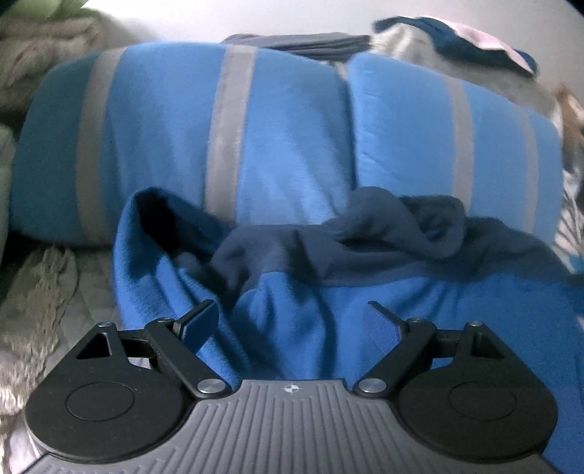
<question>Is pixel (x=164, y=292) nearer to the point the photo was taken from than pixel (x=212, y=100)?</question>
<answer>Yes.</answer>
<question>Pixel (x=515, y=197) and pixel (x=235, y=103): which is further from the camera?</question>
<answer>Pixel (x=515, y=197).</answer>
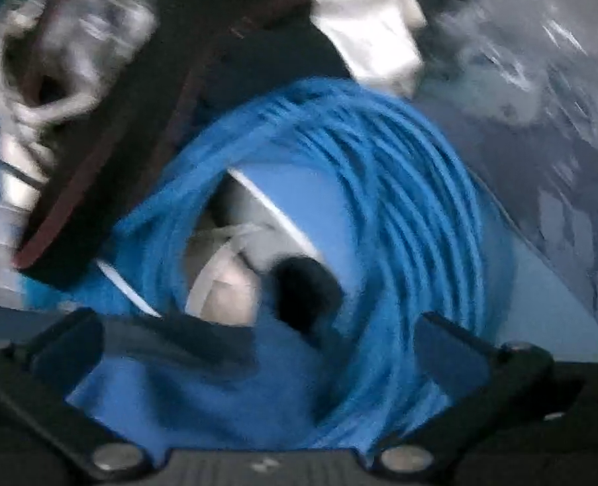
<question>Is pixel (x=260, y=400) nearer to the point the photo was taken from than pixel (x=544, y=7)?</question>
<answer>Yes.</answer>
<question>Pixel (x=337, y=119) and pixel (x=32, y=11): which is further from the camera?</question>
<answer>Pixel (x=32, y=11).</answer>
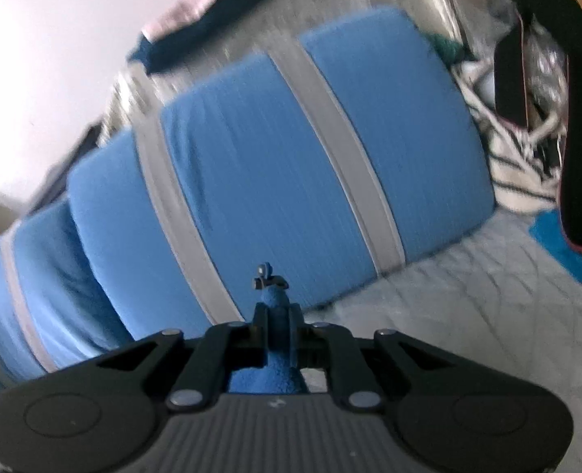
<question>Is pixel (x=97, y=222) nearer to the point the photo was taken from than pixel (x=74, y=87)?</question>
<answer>Yes.</answer>
